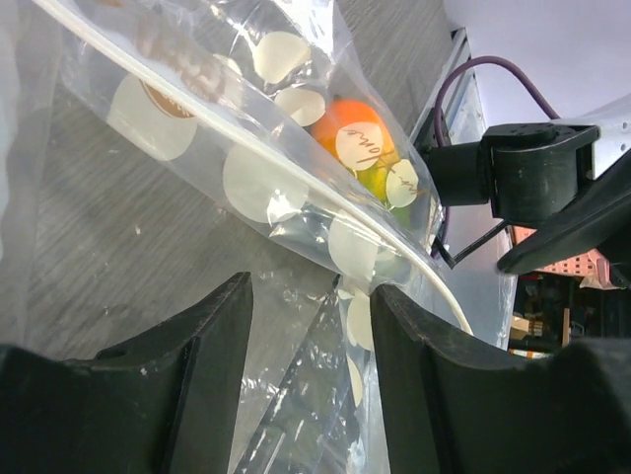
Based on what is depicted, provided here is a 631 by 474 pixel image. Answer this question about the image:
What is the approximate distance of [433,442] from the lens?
0.236ft

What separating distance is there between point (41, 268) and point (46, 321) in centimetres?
1.9

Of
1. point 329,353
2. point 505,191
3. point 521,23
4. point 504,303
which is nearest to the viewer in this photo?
point 329,353

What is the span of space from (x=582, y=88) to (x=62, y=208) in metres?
0.680

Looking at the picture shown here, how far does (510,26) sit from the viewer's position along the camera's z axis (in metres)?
0.549

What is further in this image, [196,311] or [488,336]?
[488,336]

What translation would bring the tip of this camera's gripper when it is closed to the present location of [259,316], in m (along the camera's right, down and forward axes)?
(-0.030, 0.027, 0.070)

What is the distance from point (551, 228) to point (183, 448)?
13.8 centimetres

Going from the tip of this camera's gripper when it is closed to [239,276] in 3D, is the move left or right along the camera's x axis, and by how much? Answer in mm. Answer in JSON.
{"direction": "left", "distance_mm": 26}

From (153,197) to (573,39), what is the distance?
0.613 meters

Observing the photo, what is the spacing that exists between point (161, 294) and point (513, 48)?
2.034 feet

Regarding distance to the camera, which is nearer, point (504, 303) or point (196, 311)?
point (196, 311)

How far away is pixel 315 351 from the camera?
0.263m

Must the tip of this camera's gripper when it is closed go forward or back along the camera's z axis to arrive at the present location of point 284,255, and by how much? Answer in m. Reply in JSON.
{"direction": "forward", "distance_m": 0.088}

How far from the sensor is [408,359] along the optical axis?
0.294 feet

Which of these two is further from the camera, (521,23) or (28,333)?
(521,23)

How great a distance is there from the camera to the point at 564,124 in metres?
0.315

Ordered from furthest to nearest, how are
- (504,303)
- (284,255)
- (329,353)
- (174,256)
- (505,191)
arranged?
(504,303)
(505,191)
(329,353)
(284,255)
(174,256)

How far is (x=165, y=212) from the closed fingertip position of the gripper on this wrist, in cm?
7.5

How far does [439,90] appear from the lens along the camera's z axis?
478 millimetres

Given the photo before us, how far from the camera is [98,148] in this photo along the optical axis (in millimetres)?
149

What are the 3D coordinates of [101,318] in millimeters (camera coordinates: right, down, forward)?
(-84, 31, 150)

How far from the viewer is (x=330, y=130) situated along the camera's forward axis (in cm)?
21.6

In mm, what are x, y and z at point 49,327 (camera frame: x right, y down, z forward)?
(-94, 31, 135)

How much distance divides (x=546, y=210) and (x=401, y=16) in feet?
0.785

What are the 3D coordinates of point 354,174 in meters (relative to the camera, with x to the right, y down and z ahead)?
(0.022, -0.036, 0.217)

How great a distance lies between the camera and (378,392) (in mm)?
329
